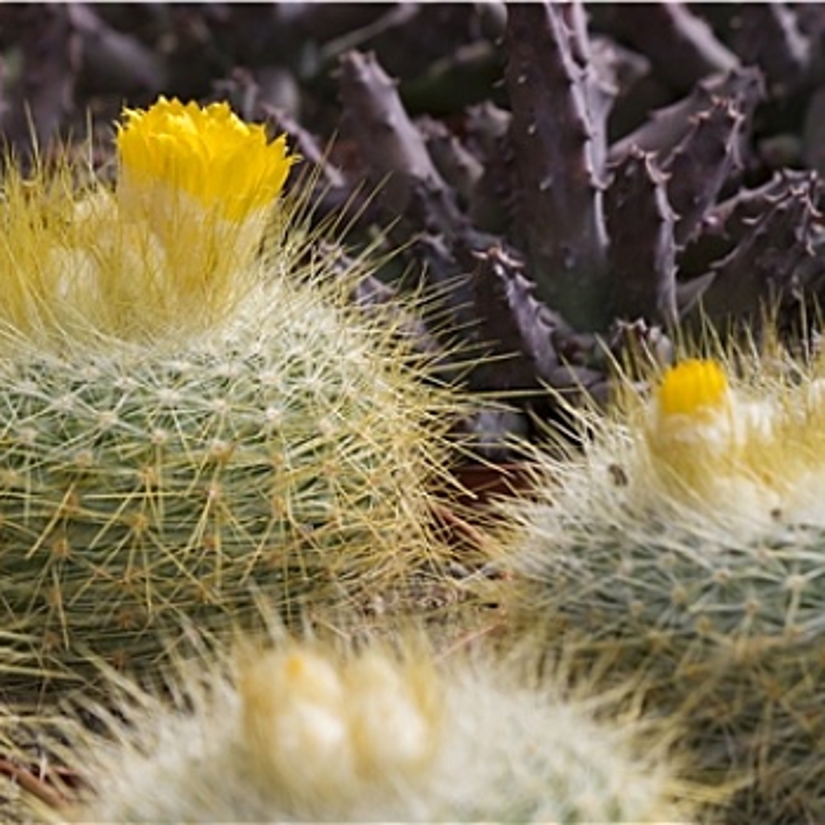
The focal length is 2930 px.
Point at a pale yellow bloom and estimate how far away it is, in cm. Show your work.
Position in the image: (338, 722)
Edge pixels: (243, 722), (441, 722)
Size in the image = 441 - 243 = 198 px
Physical size ≈ 2.5 cm
Distance = focal length × physical size / size in the image = 2930 × 2.5 / 198 = 37.0 cm
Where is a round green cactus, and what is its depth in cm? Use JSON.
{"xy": [128, 404], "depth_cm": 43.9}
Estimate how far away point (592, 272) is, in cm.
55.8
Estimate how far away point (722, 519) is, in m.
0.406
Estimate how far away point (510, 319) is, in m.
0.530
